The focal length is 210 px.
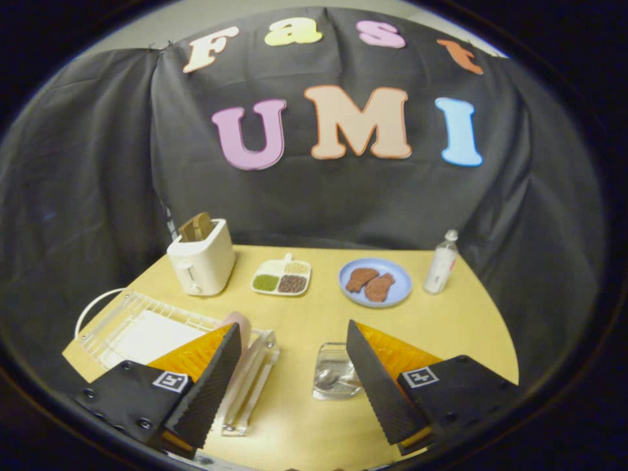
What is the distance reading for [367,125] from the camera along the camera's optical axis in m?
0.635

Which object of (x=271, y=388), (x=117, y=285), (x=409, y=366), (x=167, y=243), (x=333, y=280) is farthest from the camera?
(x=167, y=243)

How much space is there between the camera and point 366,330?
0.125 metres

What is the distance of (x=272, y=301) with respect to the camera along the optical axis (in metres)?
0.519

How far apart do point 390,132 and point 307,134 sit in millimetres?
293

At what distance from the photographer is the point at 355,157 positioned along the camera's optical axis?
69.9 cm

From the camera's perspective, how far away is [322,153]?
711 mm

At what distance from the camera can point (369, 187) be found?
2.427ft

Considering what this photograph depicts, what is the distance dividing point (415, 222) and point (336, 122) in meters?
0.504

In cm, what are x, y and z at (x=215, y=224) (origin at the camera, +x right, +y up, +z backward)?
(-31.1, 4.2, -62.9)

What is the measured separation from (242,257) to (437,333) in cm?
66.9

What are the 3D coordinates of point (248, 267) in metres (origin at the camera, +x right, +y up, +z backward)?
(-0.216, -0.119, -0.676)

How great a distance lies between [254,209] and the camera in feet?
2.823

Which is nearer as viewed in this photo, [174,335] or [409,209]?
[174,335]

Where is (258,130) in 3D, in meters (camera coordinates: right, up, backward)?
(-0.199, 0.457, -0.698)

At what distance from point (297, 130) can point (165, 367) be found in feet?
2.618

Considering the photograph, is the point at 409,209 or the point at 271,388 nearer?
the point at 271,388

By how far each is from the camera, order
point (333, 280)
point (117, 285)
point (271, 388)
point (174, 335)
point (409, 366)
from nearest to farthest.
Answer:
point (409, 366) → point (271, 388) → point (174, 335) → point (333, 280) → point (117, 285)

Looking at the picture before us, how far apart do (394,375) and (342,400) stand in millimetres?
299

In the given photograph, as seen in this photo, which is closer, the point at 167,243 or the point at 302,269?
the point at 302,269

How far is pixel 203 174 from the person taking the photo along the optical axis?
0.811 m

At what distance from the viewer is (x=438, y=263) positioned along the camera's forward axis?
464 millimetres

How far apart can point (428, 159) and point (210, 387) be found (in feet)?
2.741
